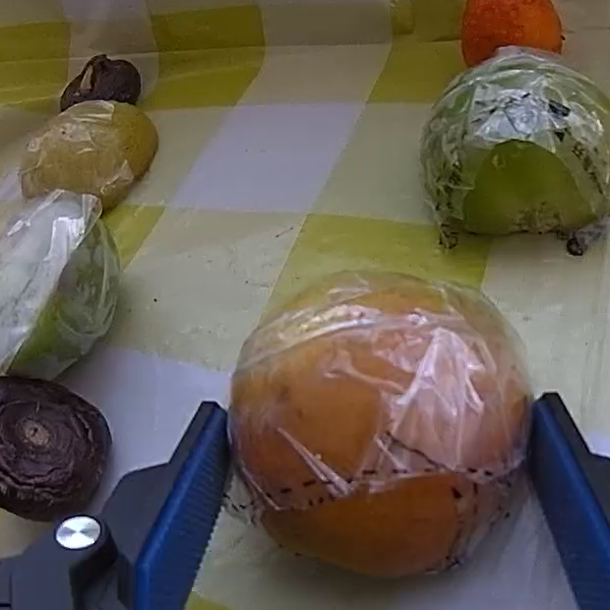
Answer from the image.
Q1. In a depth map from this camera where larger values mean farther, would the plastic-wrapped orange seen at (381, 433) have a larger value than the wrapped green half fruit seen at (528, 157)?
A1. No.

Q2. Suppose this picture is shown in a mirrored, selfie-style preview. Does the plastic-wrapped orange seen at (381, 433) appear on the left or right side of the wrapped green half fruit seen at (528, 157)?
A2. Right.

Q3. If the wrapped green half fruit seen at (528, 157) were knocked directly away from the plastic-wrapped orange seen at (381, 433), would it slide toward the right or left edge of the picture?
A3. Right.

